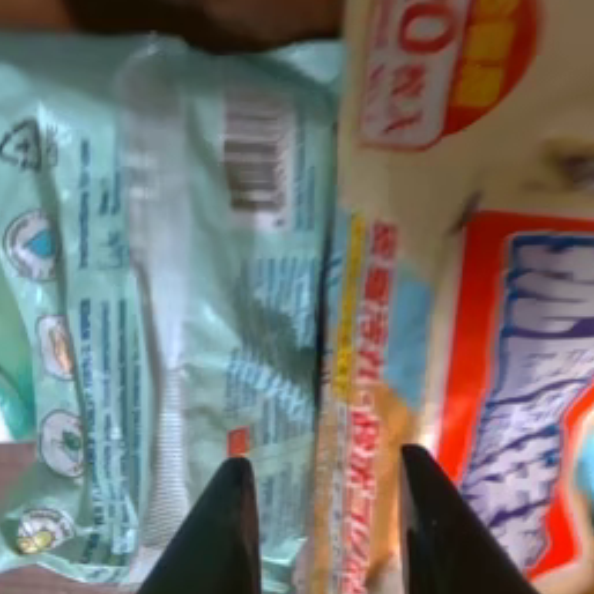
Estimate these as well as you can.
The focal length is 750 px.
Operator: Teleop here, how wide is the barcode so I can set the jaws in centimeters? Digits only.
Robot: 1.3
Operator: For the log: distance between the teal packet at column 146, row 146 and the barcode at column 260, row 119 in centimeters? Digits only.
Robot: 2.6
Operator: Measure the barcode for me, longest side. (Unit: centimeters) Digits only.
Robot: 2.6
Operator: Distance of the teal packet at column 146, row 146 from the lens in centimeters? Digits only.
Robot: 13.4
